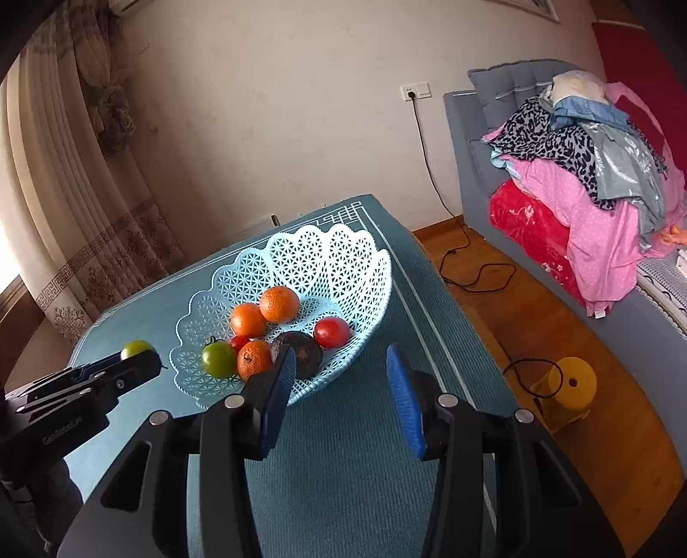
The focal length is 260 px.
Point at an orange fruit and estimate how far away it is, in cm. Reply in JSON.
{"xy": [280, 304], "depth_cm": 24.6}
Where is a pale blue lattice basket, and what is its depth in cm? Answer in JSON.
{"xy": [337, 272], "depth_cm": 27.9}
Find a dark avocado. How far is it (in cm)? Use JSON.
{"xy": [308, 353], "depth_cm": 20.4}
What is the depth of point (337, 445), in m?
0.16
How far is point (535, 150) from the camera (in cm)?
82.5
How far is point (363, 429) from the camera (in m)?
0.17
